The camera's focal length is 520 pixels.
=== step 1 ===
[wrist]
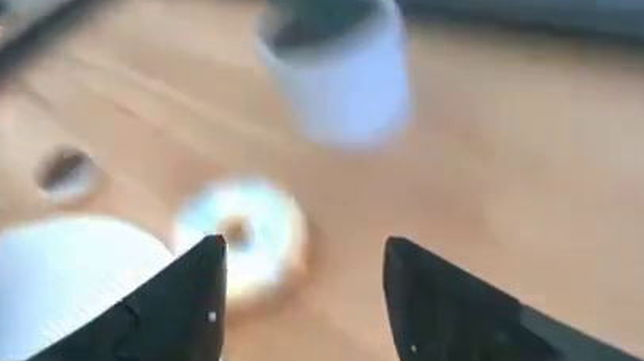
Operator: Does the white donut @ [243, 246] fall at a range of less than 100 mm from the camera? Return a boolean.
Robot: false
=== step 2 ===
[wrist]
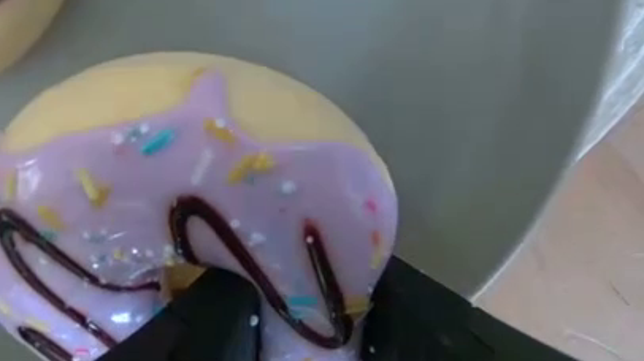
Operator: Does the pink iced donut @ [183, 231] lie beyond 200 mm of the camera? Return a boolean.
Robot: false
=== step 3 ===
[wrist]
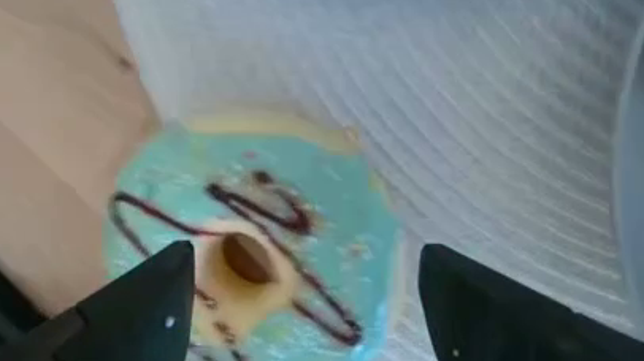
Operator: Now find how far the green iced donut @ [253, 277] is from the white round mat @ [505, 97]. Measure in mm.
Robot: 76 mm
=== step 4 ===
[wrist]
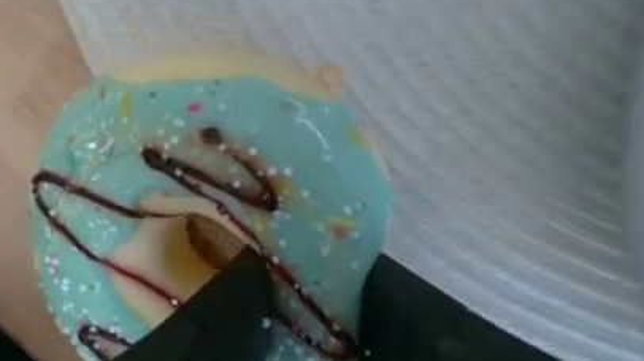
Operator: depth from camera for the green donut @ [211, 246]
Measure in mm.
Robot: 99 mm
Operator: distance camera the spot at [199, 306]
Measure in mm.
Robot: 72 mm
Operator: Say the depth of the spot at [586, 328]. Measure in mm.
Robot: 111 mm
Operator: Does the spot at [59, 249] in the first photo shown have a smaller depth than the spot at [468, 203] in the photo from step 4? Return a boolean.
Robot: false
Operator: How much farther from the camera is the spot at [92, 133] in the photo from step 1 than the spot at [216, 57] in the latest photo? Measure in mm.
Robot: 358 mm
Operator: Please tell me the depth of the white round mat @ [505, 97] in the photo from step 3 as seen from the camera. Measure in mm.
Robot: 130 mm
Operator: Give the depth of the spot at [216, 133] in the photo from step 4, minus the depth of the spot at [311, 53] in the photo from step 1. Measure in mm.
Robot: -226 mm
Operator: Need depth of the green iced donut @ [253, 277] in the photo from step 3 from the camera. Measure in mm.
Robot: 125 mm
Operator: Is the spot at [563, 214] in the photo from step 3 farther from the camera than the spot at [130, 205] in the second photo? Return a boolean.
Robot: true
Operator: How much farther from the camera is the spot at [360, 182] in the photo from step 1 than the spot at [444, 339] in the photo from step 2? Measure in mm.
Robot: 258 mm
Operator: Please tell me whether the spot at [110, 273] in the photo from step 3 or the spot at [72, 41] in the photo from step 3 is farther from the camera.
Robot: the spot at [72, 41] in the photo from step 3
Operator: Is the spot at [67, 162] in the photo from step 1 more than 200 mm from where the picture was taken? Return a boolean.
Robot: true
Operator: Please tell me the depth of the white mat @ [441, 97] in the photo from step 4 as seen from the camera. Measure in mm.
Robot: 105 mm
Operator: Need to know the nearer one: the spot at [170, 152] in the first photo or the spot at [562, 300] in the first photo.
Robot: the spot at [562, 300] in the first photo
